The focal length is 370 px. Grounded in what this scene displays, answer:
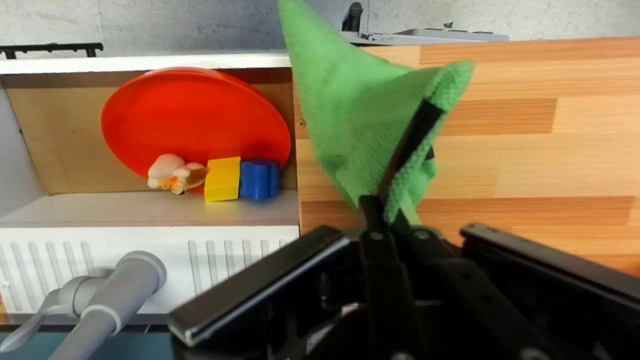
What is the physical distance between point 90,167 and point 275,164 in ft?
0.773

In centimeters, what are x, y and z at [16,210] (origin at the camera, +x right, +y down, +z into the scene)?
(-35.0, 3.4, 42.4)

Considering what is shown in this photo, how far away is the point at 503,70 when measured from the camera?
0.306 m

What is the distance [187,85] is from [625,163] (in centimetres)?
40.4

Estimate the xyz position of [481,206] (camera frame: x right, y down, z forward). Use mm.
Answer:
(151, 24, 343)

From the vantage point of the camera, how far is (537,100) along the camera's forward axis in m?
0.312

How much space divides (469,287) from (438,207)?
26.5 centimetres

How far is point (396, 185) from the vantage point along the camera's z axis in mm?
151

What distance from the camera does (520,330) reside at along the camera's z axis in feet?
0.244

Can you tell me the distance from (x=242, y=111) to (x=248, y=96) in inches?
0.99

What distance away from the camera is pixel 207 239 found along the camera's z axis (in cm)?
37.1

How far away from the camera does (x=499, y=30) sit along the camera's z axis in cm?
83.1

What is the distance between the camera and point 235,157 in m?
0.430

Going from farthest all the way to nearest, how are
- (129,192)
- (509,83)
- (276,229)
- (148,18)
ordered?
(148,18)
(129,192)
(276,229)
(509,83)

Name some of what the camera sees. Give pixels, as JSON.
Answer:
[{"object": "towel", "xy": [360, 99]}]

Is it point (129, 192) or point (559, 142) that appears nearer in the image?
point (559, 142)

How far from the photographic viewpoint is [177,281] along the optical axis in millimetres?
389

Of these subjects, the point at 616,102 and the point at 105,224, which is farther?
the point at 105,224
